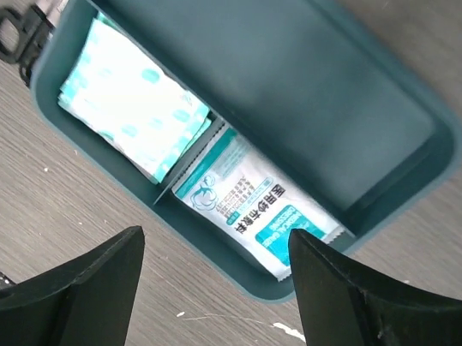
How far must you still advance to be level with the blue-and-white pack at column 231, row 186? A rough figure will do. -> The blue-and-white pack at column 231, row 186 is 6 centimeters ahead.
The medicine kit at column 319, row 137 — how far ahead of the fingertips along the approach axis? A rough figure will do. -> 8 centimeters or so.
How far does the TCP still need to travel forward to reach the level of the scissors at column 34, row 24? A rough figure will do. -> I'd say 14 centimeters.
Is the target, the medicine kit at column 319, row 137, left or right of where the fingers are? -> I'd say right.
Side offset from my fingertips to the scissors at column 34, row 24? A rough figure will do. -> It comes to 12 centimeters left.
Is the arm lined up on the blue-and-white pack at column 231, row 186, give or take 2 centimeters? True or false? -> False.
